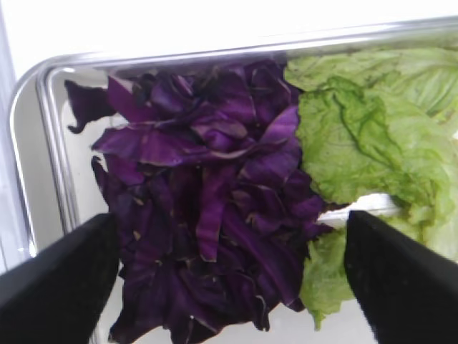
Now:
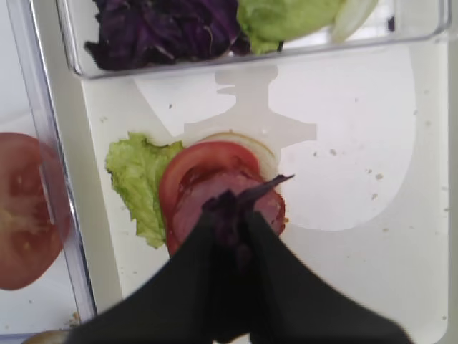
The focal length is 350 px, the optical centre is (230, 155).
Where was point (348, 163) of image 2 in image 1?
out of view
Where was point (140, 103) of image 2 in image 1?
out of view
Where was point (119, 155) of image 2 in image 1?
out of view
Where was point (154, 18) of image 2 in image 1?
[192, 278]
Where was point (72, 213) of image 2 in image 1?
out of view
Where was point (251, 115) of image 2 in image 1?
out of view
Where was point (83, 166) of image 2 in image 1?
out of view
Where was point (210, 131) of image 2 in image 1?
out of view
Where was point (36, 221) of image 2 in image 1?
out of view
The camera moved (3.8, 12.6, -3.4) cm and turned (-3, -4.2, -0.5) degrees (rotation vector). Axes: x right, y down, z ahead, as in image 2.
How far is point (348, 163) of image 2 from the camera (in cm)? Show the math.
Match in image 1: out of view, so can't triangulate
Estimated depth ≈ 22.9 cm
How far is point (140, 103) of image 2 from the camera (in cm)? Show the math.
Match in image 1: out of view, so can't triangulate
Estimated depth ≈ 23.1 cm
